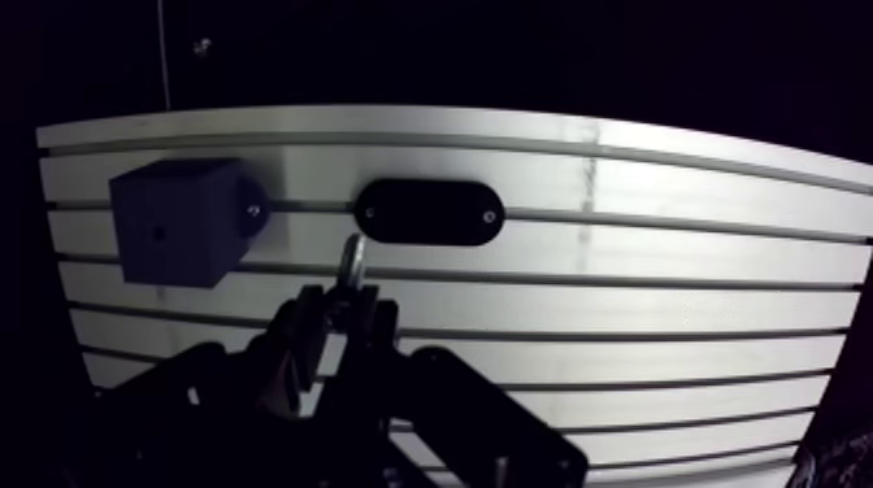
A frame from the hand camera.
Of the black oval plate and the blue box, the blue box is taller.
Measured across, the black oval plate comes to 0.044 m.
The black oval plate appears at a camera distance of 0.344 m.
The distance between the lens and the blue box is 0.287 m.
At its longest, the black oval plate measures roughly 0.105 m.
